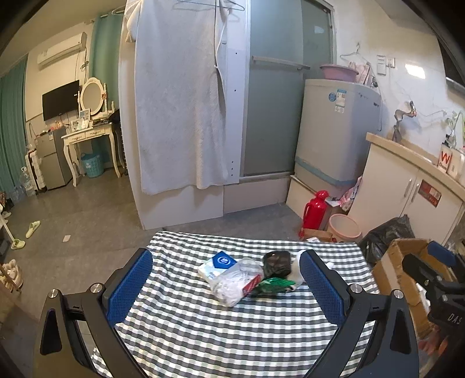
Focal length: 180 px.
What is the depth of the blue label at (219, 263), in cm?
37.8
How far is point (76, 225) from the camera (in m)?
1.184
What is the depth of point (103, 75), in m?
1.498
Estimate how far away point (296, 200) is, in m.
1.383
